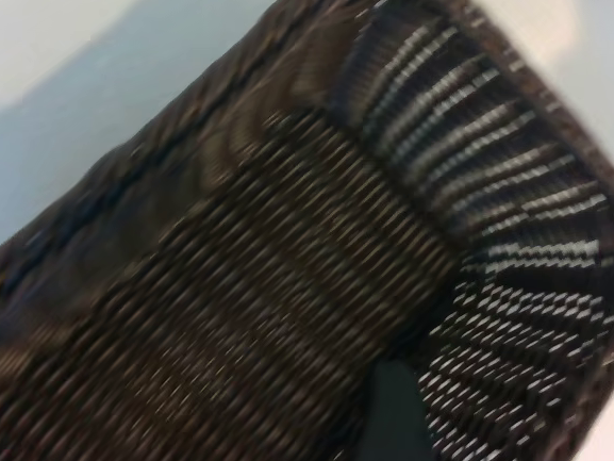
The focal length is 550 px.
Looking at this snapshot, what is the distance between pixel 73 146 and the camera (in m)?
0.26

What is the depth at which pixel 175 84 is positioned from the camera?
275 mm

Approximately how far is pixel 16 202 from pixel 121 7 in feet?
0.35

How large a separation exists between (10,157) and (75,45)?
62mm

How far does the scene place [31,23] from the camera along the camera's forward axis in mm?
256

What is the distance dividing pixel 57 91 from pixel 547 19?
0.977 feet

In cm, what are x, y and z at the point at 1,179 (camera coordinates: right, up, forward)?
(-13.7, 2.3, 24.7)

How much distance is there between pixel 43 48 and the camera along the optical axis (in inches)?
10.10

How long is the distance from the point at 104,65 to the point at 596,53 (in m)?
0.31

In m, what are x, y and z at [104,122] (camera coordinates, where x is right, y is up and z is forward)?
(-0.097, 0.052, 0.263)

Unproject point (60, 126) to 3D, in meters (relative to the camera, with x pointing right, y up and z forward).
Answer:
(-0.116, 0.049, 0.257)

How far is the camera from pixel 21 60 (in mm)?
253

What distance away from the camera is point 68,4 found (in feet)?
0.86

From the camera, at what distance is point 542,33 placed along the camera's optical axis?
0.35 meters

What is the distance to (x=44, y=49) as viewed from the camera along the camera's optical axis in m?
0.26

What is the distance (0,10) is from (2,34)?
12mm

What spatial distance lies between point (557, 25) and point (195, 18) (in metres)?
0.23

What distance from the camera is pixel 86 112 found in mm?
261
